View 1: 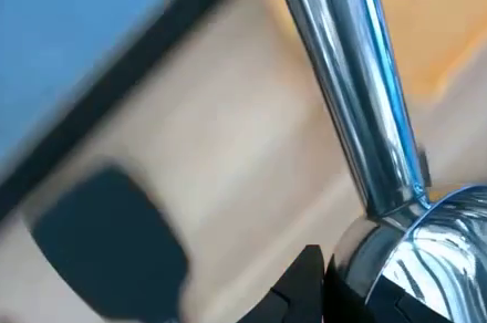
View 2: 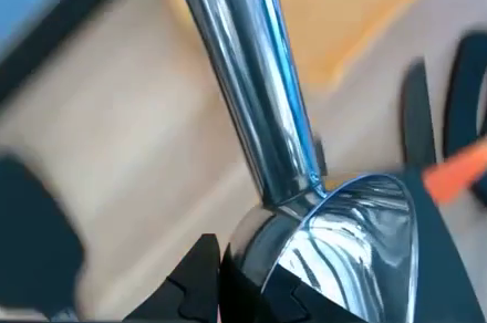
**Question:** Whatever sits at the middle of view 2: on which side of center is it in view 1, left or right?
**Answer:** right

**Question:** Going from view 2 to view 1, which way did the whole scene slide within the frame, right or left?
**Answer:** right

